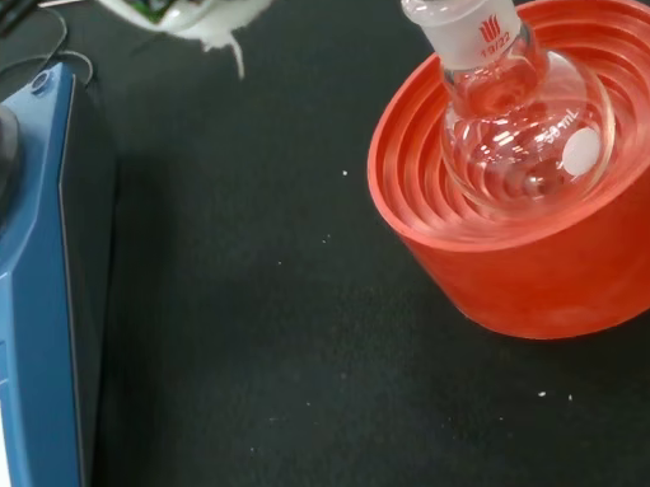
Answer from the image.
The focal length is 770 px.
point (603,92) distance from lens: 8.5 inches
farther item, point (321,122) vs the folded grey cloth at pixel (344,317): Not in the image
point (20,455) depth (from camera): 10.1 inches
